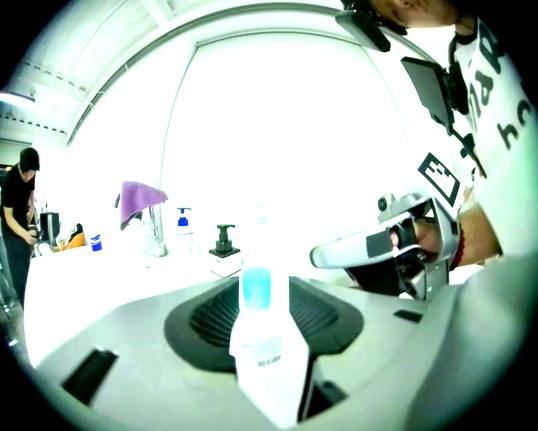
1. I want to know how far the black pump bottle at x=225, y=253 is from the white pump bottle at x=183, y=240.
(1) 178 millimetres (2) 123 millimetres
2
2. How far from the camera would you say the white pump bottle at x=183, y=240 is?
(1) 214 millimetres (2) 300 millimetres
2
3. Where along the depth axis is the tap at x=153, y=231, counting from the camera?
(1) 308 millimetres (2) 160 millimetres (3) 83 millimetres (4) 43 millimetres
1
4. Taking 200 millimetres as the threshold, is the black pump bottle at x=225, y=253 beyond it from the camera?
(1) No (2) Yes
2
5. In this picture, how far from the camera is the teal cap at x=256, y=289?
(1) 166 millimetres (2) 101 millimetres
2
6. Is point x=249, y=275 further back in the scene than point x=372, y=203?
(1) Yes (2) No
2
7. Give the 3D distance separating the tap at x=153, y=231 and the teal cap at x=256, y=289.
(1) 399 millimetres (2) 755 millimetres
1
